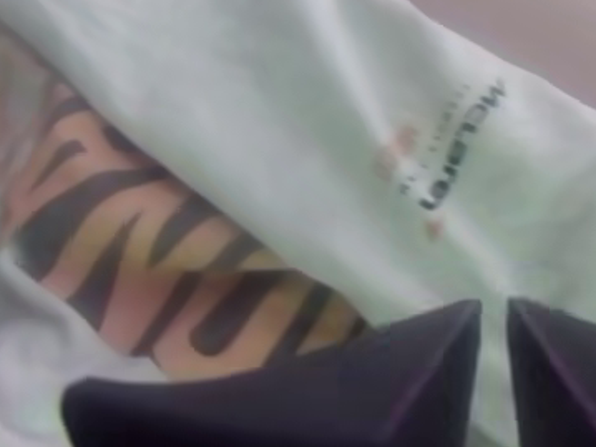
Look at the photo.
Input: The spot at (372, 230) vs the spot at (566, 37), which is nearer the lens?
Output: spot at (372, 230)
Input: The shirt at (296, 115) vs the spot at (105, 30), which is nearer the lens?
Output: shirt at (296, 115)
Input: The spot at (47, 130) vs the spot at (329, 273), which is nearer the lens?
Output: spot at (329, 273)
Input: How much distance separates the camera from the spot at (173, 10) in millimeters? Digits only.
Output: 292
Input: Less than 200 millimeters from the camera: is that where the spot at (43, 155) is? True or false?
Output: false
Input: For the log: distance between the spot at (173, 10) and the shirt at (296, 115) in millimeters? Digits only.
Output: 108
